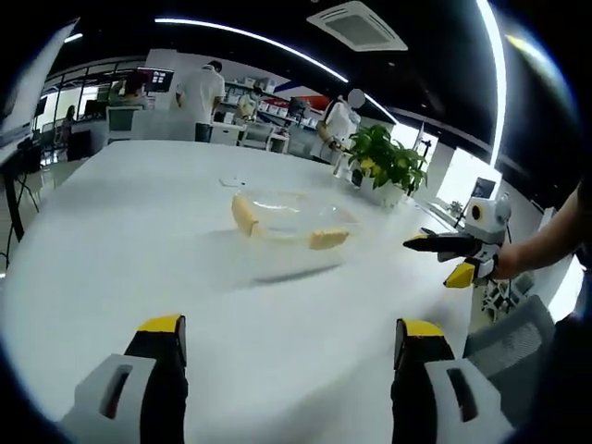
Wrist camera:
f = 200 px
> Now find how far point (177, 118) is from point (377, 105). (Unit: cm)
583.7 cm.
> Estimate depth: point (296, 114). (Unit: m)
4.001 m.
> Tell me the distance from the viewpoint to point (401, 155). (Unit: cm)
65.2 cm.
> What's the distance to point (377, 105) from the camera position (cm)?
468.3 cm.
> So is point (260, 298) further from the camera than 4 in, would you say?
Yes.
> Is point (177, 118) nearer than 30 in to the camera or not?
No.
